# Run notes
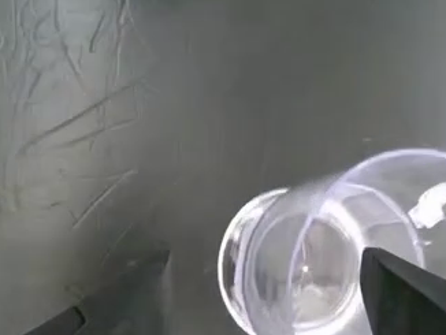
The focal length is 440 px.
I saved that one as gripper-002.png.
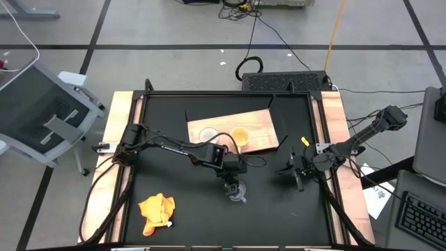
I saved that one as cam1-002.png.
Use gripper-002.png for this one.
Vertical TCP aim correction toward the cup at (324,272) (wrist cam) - Down.
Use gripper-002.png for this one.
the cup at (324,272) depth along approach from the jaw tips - 5.3 cm.
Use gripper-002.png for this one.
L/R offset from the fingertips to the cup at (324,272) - Right by 2.6 cm.
